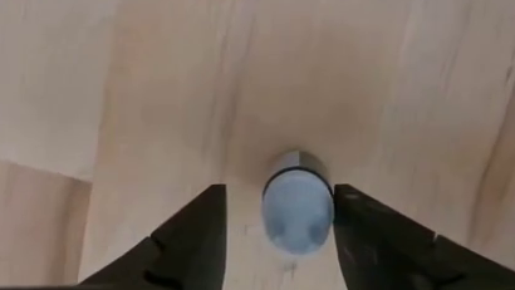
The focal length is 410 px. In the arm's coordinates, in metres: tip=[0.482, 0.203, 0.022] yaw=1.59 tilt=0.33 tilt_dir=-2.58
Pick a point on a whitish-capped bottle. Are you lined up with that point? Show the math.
Whitish-capped bottle: pixel (295, 211)
Going straight down, the gripper lands at: (284, 199)
Error right in the picture ~ 0.004 m
Error up in the picture ~ 0.001 m
Picture right, in the arm's axes = (cos(yaw), sin(yaw)) = (cos(1.59), sin(1.59)) = (-0.019, 1.000)
Picture up, in the arm's axes = (-sin(yaw), cos(yaw)) = (-1.000, -0.019)
Move = error right * picture right + error up * picture up = 0.004 * (-0.019, 1.000) + 0.001 * (-1.000, -0.019) = (-0.001, 0.004) m
Target = tip + move = (0.482, 0.203) + (-0.001, 0.004) = (0.481, 0.207) m
Distance to move = sqrt((-0.001)**2 + 0.004**2) = 0.004 m
Lined up (within 0.02 m)? 0.004 < 0.02, so yes
